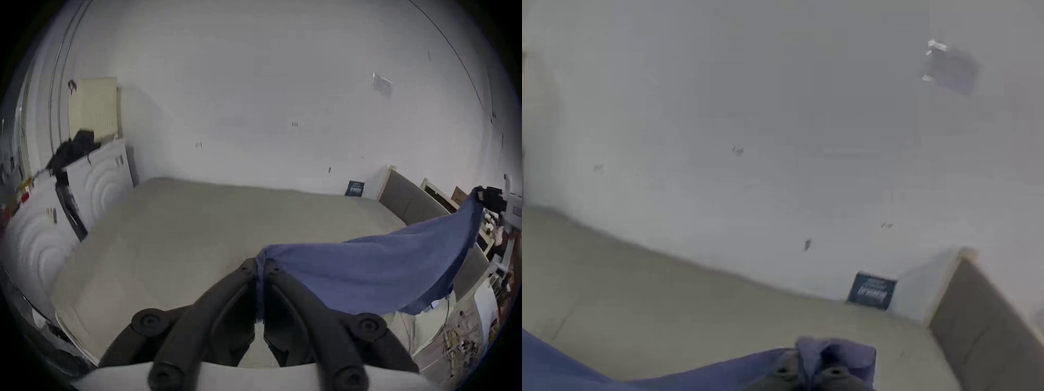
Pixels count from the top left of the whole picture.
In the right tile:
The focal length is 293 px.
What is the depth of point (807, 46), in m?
0.90
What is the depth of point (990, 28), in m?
0.83
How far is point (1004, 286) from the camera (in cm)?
117.4
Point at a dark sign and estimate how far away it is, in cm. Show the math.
Pixel: (869, 288)
Opposite edges: (851, 286), (893, 296)
Size in the image = √((893 - 851)² + (296 - 286)²) = 43 px
Real size ≈ 18.5 cm
Depth = focal length · real size / size in the image = 293 · 18.5 / 43 = 126.1 cm
